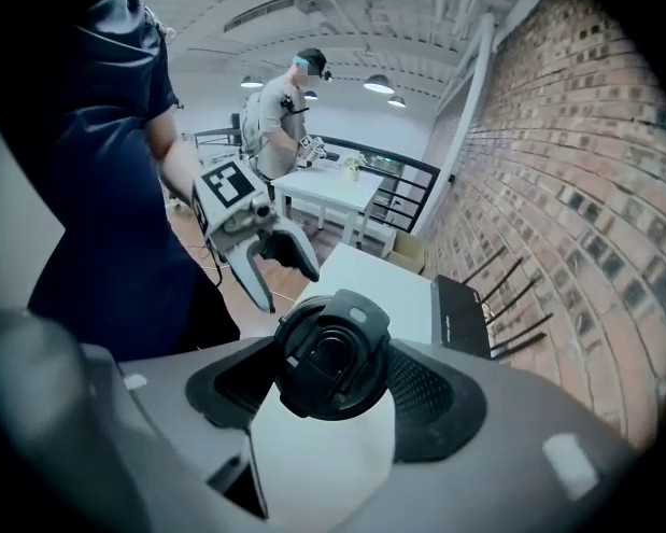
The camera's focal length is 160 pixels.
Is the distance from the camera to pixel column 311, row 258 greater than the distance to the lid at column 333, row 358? yep
